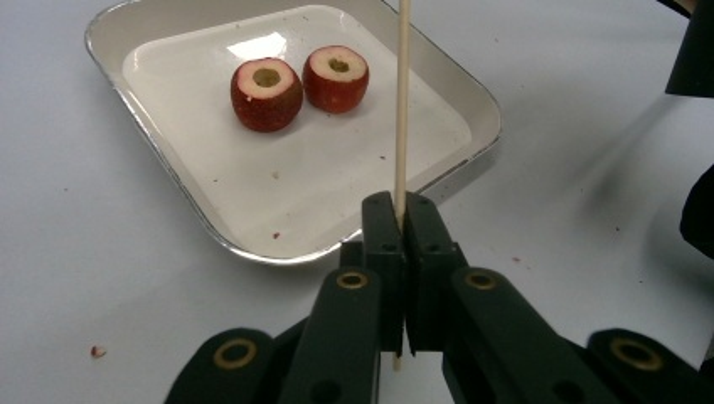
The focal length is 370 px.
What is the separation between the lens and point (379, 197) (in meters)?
0.099

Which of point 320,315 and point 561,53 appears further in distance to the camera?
point 561,53

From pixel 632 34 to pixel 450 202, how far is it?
0.278 metres

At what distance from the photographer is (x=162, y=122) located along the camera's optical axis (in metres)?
0.153

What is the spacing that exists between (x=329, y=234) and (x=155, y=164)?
74 millimetres

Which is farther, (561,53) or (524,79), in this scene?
(561,53)

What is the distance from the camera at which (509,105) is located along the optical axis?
0.218m

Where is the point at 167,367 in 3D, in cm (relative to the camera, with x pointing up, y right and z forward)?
(-5.0, -5.7, 10.9)

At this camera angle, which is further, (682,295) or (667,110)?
(667,110)

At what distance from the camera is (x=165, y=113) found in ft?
0.510

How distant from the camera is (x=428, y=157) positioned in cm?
17.6

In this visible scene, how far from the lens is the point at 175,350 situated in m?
0.112

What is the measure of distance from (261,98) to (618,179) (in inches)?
7.67

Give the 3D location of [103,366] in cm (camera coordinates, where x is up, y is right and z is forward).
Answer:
(-4.8, -7.4, 10.5)

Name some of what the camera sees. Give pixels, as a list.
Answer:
- stick [401,101]

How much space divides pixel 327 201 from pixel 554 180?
12.3cm

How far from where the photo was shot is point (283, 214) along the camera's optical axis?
142 millimetres

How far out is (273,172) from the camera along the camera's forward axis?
0.151m
